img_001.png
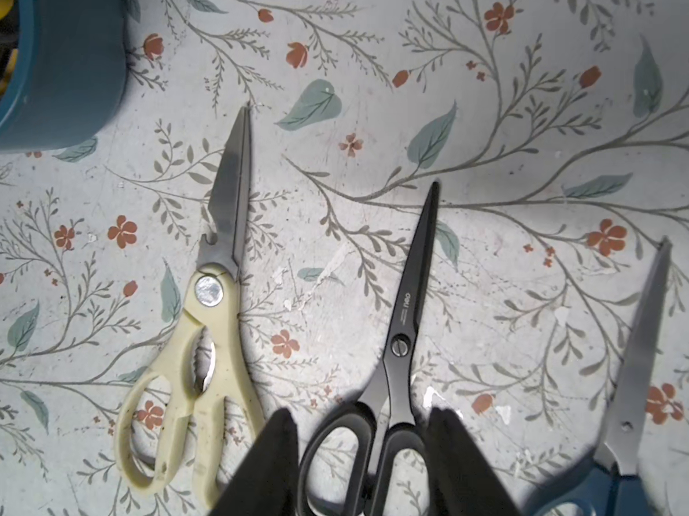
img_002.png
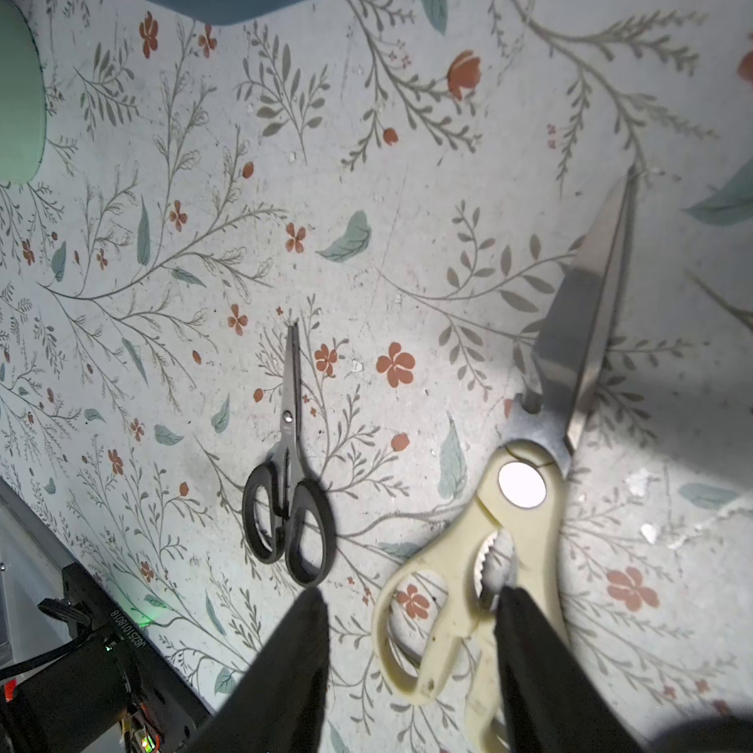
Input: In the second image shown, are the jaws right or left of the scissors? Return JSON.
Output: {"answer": "left"}
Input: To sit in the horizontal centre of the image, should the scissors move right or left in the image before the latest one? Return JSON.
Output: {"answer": "right"}
